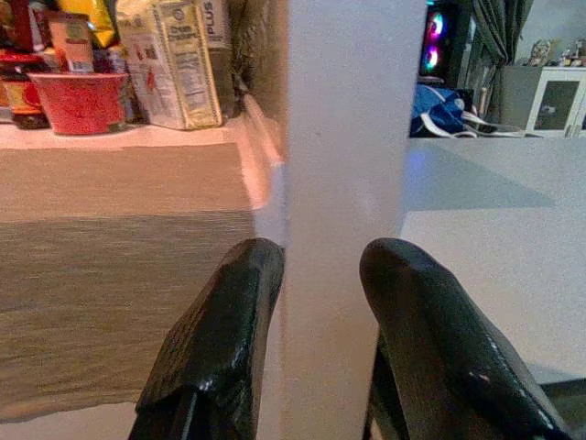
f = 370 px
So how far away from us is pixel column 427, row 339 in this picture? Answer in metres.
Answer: About 0.066 m.
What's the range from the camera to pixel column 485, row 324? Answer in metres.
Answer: About 0.066 m.
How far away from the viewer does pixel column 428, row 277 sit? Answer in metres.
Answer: About 0.075 m.
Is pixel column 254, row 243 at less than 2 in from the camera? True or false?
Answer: False.
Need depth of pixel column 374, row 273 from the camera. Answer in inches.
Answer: About 3.9 in.
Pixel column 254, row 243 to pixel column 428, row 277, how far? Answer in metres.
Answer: About 0.043 m.
